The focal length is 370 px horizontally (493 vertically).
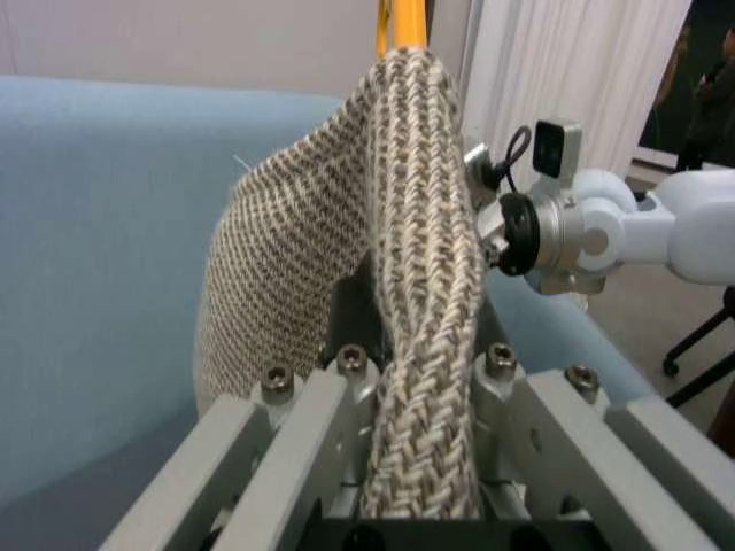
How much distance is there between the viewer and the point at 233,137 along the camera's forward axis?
0.58m

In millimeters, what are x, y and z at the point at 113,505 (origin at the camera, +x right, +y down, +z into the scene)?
(-320, 220, 473)

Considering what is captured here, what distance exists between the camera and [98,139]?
1.505ft

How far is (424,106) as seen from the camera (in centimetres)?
11.6

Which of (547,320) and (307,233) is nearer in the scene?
(307,233)

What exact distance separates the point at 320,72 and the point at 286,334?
770 millimetres

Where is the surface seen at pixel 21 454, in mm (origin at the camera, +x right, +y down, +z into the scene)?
(-441, 172, 478)

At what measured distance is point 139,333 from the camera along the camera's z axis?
548 mm

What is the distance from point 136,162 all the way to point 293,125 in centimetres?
26.1

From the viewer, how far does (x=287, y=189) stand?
15.5 cm

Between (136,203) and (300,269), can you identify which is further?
(136,203)

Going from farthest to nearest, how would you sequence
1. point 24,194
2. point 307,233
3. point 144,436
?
point 144,436
point 24,194
point 307,233

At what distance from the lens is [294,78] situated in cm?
79.7

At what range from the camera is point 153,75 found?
0.60 metres

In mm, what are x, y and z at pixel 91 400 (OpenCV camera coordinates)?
(-385, 131, 522)

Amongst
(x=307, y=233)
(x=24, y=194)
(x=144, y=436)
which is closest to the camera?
(x=307, y=233)

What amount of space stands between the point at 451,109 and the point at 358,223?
0.05m

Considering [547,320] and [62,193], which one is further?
[547,320]

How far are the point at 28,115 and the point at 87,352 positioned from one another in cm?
23.1

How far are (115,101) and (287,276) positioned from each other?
45.9 centimetres

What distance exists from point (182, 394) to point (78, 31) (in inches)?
16.95

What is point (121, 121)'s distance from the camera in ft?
1.56

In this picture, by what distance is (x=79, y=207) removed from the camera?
45.9 centimetres
